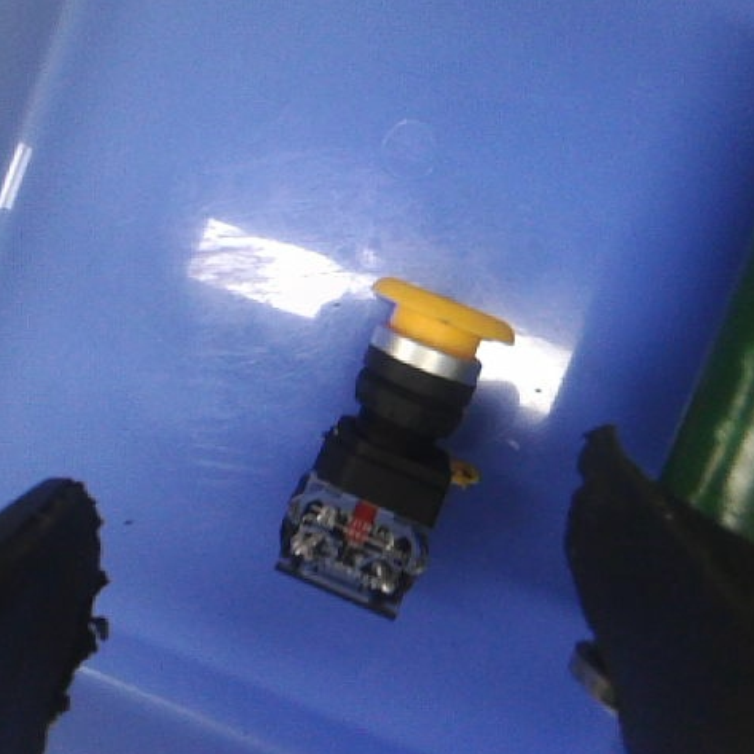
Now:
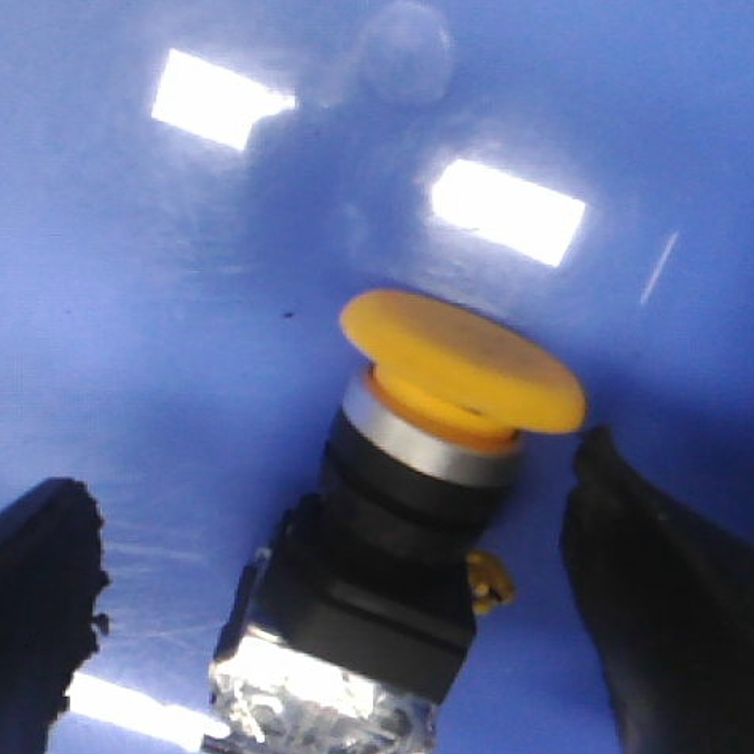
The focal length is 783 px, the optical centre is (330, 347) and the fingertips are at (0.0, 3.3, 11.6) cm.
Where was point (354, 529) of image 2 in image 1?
[376, 411]
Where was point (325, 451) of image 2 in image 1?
[359, 375]
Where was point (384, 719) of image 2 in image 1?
[395, 544]
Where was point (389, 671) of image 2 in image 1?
[398, 506]
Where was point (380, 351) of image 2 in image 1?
[394, 296]
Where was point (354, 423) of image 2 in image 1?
[379, 347]
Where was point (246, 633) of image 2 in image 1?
[308, 484]
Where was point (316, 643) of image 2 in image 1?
[351, 484]
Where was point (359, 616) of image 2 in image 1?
[377, 465]
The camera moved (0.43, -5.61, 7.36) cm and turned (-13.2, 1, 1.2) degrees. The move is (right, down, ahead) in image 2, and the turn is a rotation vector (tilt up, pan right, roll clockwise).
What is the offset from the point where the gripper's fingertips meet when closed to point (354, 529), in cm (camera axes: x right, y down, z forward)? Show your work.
Match in image 1: (376, 411)
Lens distortion: small
Corrected for the turn = (376, 411) rotated by (13.2, -1, -1.2) degrees = (362, 229)
Parallax in y = 229 - 529 = -300 px
Pixels from centre = 229 - 347 = -118 px
Depth = (focal length * move down - pixels from centre * move ahead) / parallax = (783 * (-5.61) - (-118) * 7.36) / (-300) = (-4392.63 - (-868.48)) / (-300) = -3524.15 / (-300) = 11.7 cm
Right of the camera = (x - centre x) * depth / focal length = (354 - 330) * 11.7 / 783 = 0.4 cm
Down from the camera = (y - centre y) * depth / focal length = (529 - 347) * 11.7 / 783 = 2.7 cm
Offset = (right, down, depth) - fingertips = (0.4, 2.7, 11.7) - (0.0, 3.3, 11.6) = (0.4, -0.6, 0.1) cm
Would closing now pinch that exact spot? yes
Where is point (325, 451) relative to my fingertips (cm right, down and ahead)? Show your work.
Match in image 1: (359, 375)
Lens distortion: small
Corrected for the turn = (359, 375) rotated by (13.2, -1, -1.2) degrees = (344, 192)
Parallax in y = 192 - 451 = -259 px
Pixels from centre = 192 - 347 = -155 px
Depth = (focal length * move down - pixels from centre * move ahead) / parallax = (783 * (-5.61) - (-155) * 7.36) / (-259) = (-4392.63 - (-1140.8)) / (-259) = -3251.83 / (-259) = 12.6 cm
Right of the camera = (x - centre x) * depth / focal length = (325 - 330) * 12.6 / 783 = -0.1 cm
Down from the camera = (y - centre y) * depth / focal length = (451 - 347) * 12.6 / 783 = 1.7 cm
Offset = (right, down, depth) - fingertips = (-0.1, 1.7, 12.6) - (0.0, 3.3, 11.6) = (-0.1, -1.6, 1.0) cm
Would closing now pinch that exact spot? maybe
